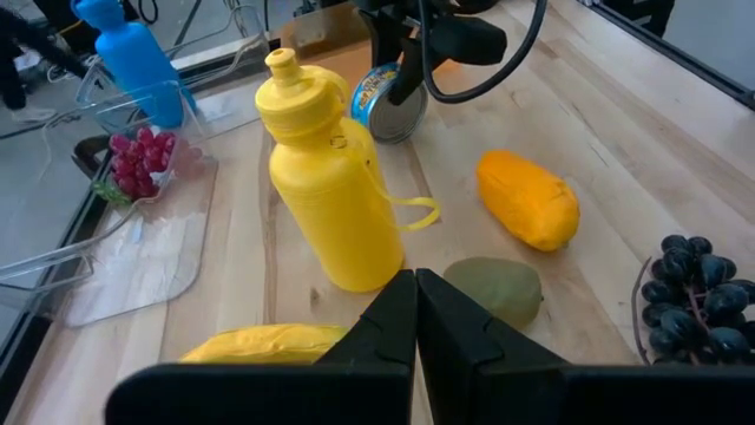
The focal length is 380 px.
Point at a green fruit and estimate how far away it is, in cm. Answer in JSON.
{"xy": [497, 281], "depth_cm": 25.9}
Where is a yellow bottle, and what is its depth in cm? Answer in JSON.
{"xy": [326, 176], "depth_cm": 23.2}
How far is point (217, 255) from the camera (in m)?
0.395
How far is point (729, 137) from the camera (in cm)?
35.0
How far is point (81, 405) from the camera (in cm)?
31.4
